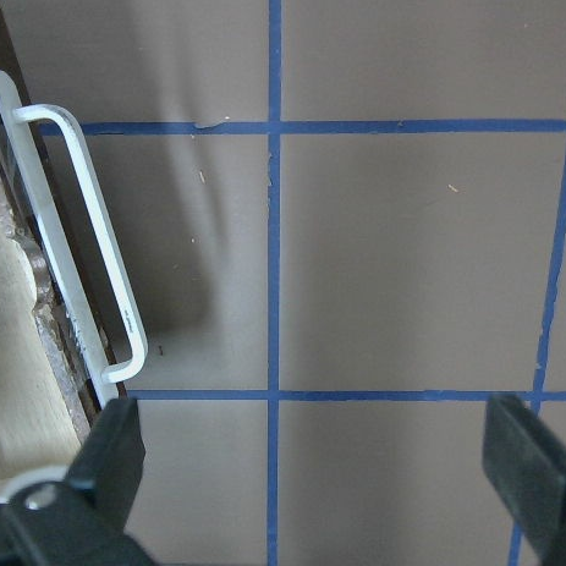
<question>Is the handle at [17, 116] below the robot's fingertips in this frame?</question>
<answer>no</answer>
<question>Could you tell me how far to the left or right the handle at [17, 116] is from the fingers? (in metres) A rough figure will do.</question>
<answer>left: 0.15 metres</answer>
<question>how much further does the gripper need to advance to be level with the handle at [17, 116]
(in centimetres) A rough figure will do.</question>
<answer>approx. 16 centimetres</answer>
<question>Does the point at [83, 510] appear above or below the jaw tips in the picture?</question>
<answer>below</answer>
